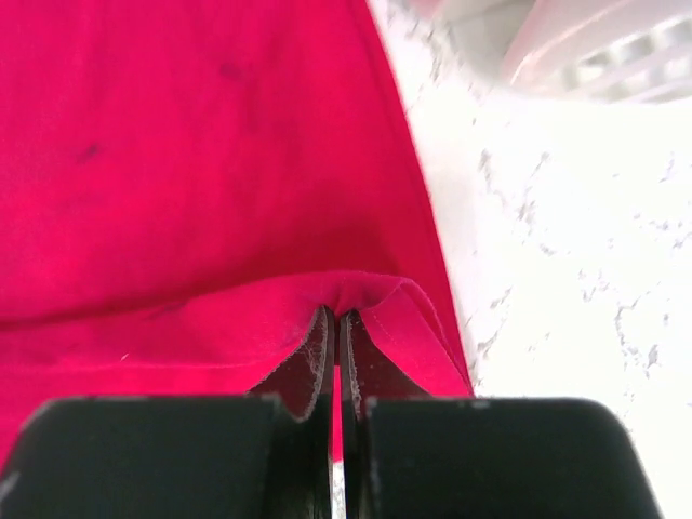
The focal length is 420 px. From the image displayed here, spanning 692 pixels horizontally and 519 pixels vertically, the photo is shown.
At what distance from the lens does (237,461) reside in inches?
1.23

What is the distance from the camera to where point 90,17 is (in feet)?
0.661

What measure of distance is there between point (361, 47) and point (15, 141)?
17.8 cm

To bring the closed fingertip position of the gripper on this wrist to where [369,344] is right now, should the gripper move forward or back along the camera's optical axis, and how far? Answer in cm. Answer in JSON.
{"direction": "back", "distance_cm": 4.1}

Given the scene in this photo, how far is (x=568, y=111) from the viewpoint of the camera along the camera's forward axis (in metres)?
0.213

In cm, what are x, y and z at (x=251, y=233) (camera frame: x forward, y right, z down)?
(21.7, -4.7, -1.4)

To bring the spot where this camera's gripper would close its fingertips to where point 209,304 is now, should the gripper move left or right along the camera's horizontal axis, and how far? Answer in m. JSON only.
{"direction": "left", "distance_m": 0.067}

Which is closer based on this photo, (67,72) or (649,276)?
(67,72)

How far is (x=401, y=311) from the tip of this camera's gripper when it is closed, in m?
0.065

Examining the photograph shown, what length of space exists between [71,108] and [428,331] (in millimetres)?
209

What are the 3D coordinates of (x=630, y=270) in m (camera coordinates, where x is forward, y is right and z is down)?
(0.226, 0.155, 0.006)

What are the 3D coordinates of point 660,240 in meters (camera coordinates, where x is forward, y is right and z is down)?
(0.224, 0.169, -0.011)

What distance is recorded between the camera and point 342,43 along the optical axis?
0.205m

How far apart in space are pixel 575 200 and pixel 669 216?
2.08 inches

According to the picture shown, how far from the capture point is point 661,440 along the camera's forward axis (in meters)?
0.240

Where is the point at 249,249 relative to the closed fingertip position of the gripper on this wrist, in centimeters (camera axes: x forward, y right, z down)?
(6.9, -4.7, -2.7)

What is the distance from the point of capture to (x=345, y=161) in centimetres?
21.2

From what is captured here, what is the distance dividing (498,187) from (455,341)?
0.084 meters

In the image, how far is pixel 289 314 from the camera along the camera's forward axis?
0.207m

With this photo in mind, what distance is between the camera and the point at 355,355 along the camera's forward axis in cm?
10.0

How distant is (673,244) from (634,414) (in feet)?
0.320

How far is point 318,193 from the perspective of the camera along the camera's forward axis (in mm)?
214

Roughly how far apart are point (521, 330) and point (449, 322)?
0.041m
